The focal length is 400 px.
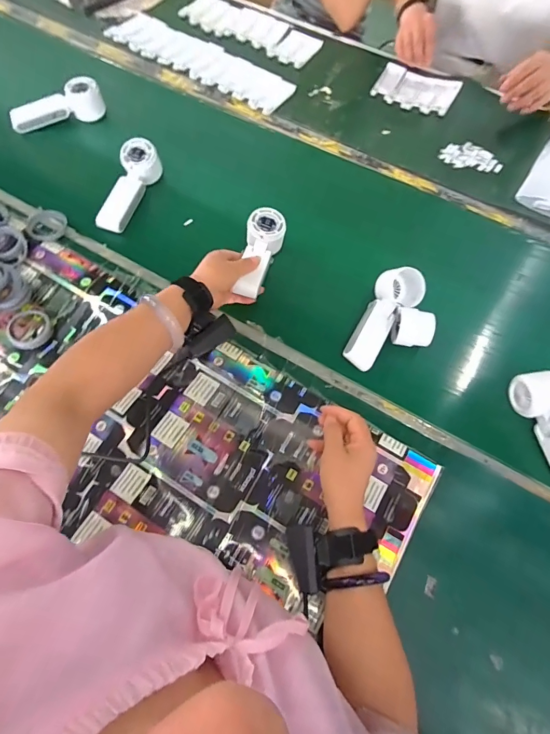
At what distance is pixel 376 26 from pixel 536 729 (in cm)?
150.2

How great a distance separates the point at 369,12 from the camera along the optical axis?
3.658ft

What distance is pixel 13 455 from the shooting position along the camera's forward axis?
0.27 m

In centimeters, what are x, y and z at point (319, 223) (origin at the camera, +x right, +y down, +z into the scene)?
(11.7, -37.9, 106.9)

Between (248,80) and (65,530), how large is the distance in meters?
0.87

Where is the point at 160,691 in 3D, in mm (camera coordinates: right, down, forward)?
(-64, 179, 224)

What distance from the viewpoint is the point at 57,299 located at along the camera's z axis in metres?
0.60

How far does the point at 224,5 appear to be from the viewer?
3.036 ft

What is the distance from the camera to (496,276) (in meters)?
1.01

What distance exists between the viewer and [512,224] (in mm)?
701

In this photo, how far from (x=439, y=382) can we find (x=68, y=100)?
1092mm

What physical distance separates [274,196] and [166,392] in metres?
0.68

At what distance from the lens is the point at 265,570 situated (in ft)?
1.52

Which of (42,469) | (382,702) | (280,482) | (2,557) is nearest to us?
(2,557)

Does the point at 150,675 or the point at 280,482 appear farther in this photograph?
the point at 280,482

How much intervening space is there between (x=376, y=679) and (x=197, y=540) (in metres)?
0.23

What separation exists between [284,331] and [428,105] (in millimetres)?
644

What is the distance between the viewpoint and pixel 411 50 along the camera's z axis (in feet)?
2.57

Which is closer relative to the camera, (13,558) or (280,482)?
(13,558)

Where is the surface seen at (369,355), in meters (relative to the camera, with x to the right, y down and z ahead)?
(0.132, -0.016, 0.569)

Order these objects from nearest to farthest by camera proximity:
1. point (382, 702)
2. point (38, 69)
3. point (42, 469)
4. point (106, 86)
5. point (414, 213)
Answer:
1. point (42, 469)
2. point (382, 702)
3. point (106, 86)
4. point (414, 213)
5. point (38, 69)

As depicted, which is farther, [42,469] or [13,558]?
[42,469]

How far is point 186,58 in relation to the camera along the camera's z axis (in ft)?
2.76
